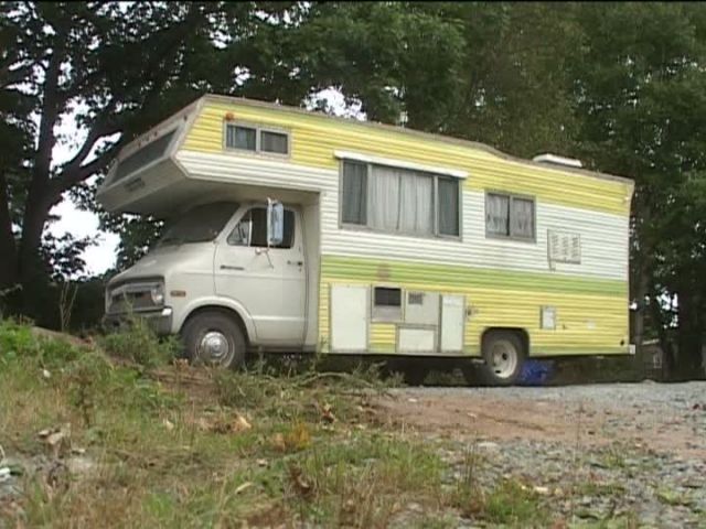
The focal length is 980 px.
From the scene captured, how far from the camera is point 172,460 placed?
566cm

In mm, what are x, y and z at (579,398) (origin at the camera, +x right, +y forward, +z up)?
(2600, 11266, -1537)

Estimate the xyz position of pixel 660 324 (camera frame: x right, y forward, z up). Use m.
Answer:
(8.61, 27.53, -1.69)

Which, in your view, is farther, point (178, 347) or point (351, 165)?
point (351, 165)

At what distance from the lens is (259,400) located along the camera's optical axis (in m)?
7.94

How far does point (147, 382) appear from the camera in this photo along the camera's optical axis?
812 centimetres

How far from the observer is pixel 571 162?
48.4 feet

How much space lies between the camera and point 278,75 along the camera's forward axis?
14.7 metres

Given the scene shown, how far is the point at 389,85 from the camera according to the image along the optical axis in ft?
49.3

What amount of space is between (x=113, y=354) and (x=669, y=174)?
1696 cm

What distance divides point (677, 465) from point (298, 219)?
623cm

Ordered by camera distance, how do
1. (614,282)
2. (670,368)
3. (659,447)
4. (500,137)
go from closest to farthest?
(659,447) → (614,282) → (500,137) → (670,368)

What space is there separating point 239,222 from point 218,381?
11.8ft

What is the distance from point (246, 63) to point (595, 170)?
11.3m

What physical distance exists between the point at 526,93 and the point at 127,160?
9.97 m

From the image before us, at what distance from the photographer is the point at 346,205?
12.0 meters

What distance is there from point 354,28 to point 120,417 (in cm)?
649

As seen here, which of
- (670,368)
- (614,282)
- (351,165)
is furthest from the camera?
(670,368)

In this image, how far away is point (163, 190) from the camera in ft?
37.7

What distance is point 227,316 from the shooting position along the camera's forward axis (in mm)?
11336

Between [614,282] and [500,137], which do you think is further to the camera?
[500,137]

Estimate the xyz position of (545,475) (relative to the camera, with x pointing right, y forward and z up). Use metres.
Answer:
(1.18, 6.02, -1.30)

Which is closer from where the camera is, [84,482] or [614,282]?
[84,482]
